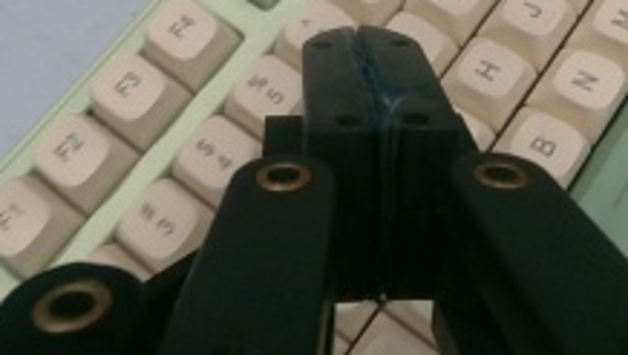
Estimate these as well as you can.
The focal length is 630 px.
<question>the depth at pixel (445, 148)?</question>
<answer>about 9 centimeters</answer>
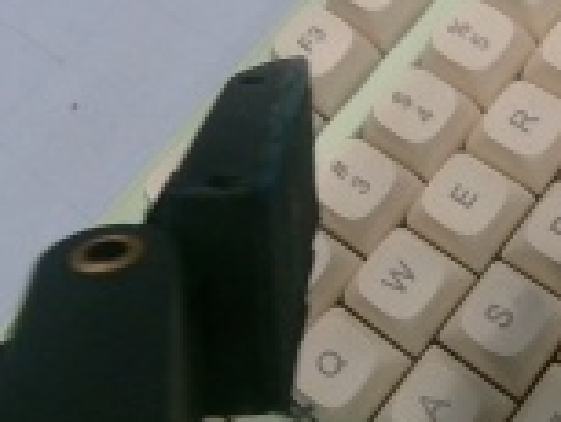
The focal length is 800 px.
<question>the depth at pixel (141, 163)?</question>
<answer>about 22 centimeters</answer>
